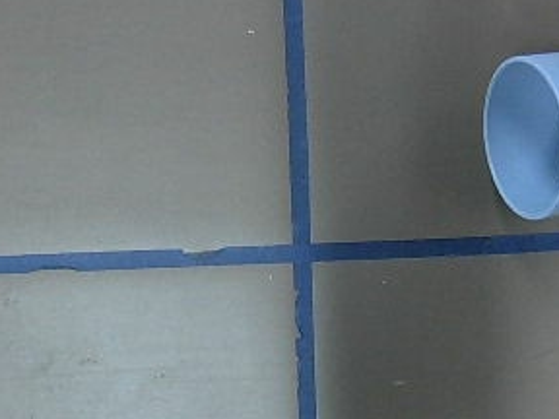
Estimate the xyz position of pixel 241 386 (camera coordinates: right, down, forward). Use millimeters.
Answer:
(-21, 97, 487)

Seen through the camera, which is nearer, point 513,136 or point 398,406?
point 513,136

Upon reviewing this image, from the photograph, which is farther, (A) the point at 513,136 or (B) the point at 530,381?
(B) the point at 530,381

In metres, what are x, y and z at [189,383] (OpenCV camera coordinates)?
(-0.050, 0.095, 0.488)

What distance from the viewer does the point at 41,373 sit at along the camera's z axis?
1.605ft

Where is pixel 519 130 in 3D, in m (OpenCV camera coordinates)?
(0.116, -0.038, 0.439)

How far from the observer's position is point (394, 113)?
0.488 metres

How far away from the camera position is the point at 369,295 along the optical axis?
0.487 metres

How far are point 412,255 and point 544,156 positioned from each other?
0.092m

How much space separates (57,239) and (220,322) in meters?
0.098

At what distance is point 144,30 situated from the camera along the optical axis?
490 mm

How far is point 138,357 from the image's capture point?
0.488 m

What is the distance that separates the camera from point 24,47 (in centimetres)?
49.0

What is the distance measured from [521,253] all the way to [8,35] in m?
0.296

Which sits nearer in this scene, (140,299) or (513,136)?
(513,136)

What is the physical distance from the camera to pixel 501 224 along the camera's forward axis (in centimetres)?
48.7

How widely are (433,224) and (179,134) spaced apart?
145mm

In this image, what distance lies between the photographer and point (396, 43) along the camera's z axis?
48.8cm

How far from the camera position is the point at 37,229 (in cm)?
49.0

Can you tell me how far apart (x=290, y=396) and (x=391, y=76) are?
181 mm

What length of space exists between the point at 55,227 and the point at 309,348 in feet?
0.497
